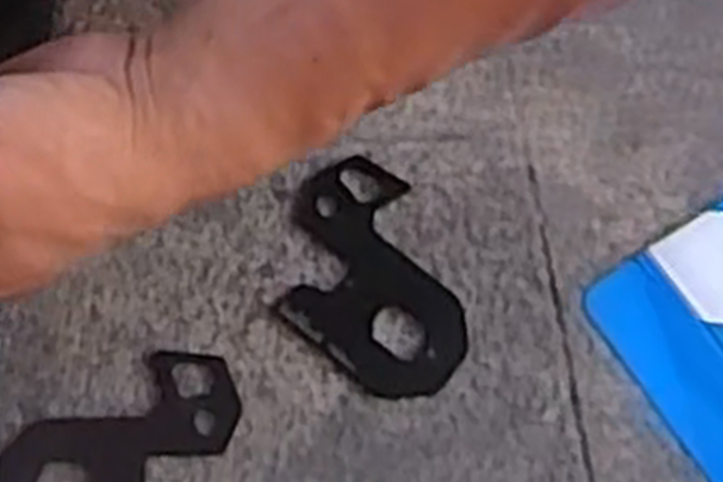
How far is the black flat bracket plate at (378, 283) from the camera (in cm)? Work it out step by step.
Opposite edges: (364, 155), (365, 395)
Actual size: about 7.5 cm
Size in pixels = sqrt((365 - 364)^2 + (395 - 155)^2) = 240 px
Focal length: about 1280 px
Distance = focal length * actual size / size in pixels = 1280 * 7.5 / 240 = 40.0 cm
